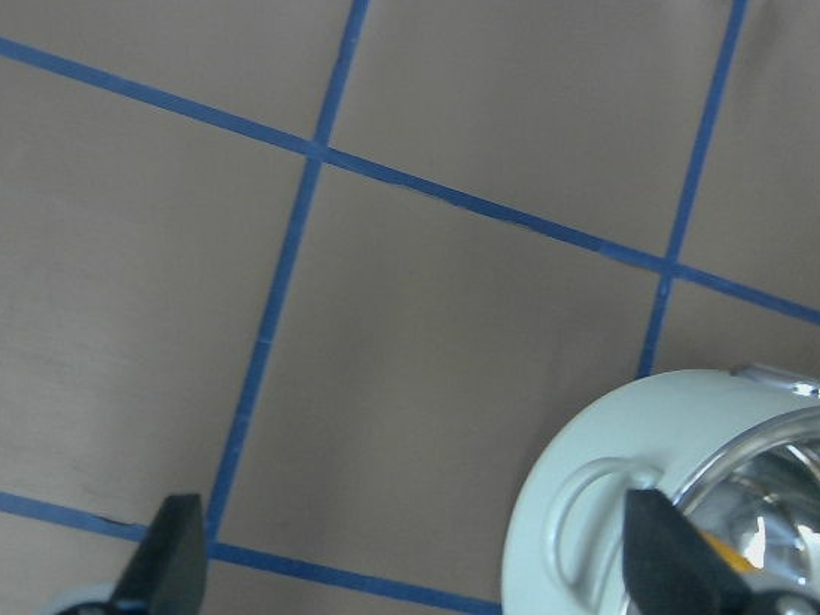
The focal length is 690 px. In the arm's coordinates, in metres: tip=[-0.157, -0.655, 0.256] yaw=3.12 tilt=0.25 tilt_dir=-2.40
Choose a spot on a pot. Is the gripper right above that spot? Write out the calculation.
Pot: at (773, 508)
Going straight down, the gripper lands at: (299, 384)
Error right in the picture ≈ 0.282 m
Error up in the picture ≈ -0.077 m
Picture right, in the arm's axes = (cos(yaw), sin(yaw)) = (cos(3.12), sin(3.12)) = (-1.000, 0.022)
Picture up, in the arm's axes = (-sin(yaw), cos(yaw)) = (-0.022, -1.000)
Move = error right * picture right + error up * picture up = 0.282 * (-1.000, 0.022) + (-0.077) * (-0.022, -1.000) = (-0.280, 0.083) m
Goal = tip + move = (-0.157, -0.655) + (-0.280, 0.083) = (-0.437, -0.572) m
Distance to move = sqrt((-0.280)^2 + 0.083^2) = 0.292 m
Lined up (within 0.02 m)? 0.292 >= 0.02, so no
